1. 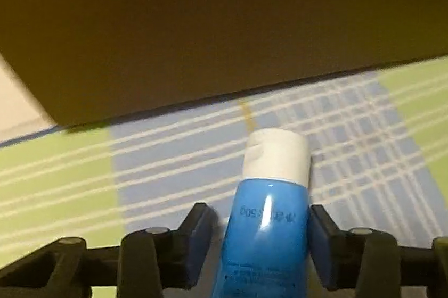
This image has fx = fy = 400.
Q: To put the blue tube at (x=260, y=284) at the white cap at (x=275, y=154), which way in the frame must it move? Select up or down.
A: up
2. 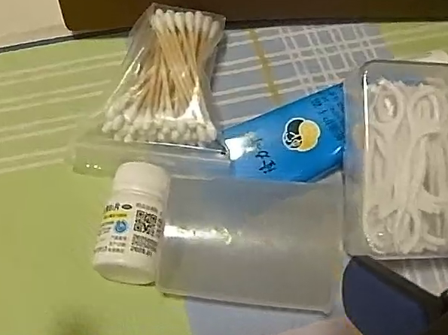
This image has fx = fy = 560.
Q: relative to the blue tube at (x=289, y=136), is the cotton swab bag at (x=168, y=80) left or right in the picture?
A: left
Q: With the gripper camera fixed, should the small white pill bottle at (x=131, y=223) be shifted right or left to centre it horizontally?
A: right
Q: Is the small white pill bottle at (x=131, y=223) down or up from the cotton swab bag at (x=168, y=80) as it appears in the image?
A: down
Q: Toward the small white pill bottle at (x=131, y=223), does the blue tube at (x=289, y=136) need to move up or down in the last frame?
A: down
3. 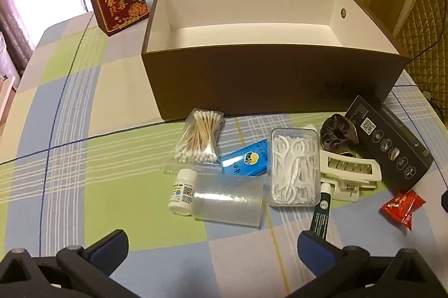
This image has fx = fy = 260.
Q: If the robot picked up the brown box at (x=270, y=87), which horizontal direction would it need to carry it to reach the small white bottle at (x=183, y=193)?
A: left
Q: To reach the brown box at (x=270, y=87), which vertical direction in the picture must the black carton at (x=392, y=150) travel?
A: up
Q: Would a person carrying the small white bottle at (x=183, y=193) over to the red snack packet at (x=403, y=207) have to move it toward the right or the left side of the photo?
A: right
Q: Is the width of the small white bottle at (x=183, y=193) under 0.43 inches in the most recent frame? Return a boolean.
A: False
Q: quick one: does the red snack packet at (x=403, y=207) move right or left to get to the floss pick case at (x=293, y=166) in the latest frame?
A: left
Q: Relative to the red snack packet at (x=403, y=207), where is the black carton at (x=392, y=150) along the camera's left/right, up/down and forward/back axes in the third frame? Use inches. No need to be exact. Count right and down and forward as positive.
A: [-1, -3, 0]
